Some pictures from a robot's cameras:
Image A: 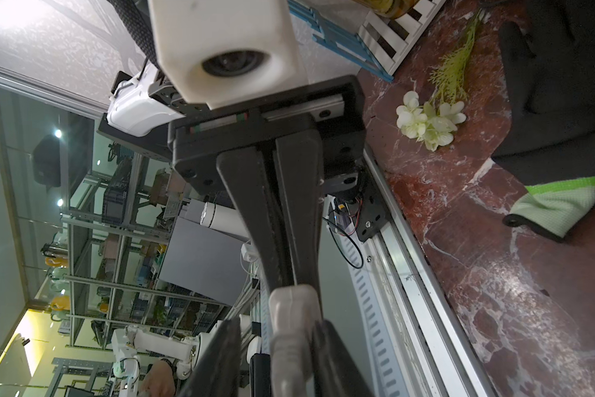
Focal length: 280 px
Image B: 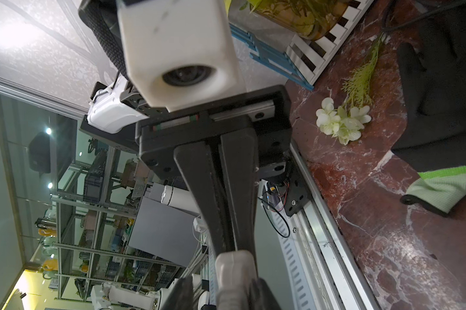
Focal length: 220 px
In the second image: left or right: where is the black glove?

Right

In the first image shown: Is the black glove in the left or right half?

Right

